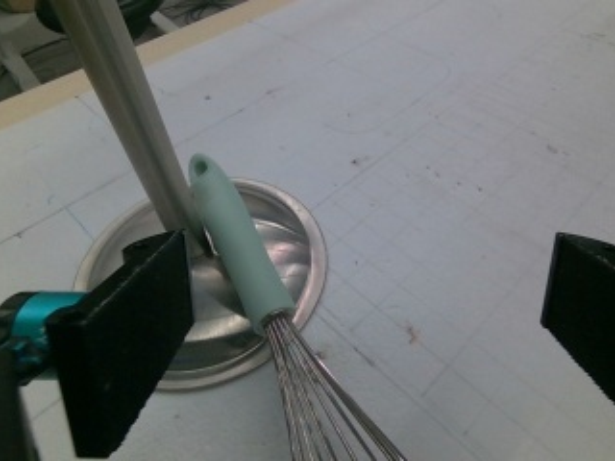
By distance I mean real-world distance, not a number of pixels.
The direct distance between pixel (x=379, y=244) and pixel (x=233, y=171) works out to 12.2 cm.
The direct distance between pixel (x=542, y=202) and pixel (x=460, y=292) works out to 9.6 cm.
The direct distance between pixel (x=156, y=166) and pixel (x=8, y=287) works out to 14.5 cm.
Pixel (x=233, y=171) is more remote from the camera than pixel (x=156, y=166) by 12.3 cm.
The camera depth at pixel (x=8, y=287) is 25.4 cm.
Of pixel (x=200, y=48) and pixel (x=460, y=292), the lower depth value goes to pixel (x=460, y=292).
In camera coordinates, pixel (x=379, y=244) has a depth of 25.6 cm.
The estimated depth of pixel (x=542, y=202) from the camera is 26.8 cm.
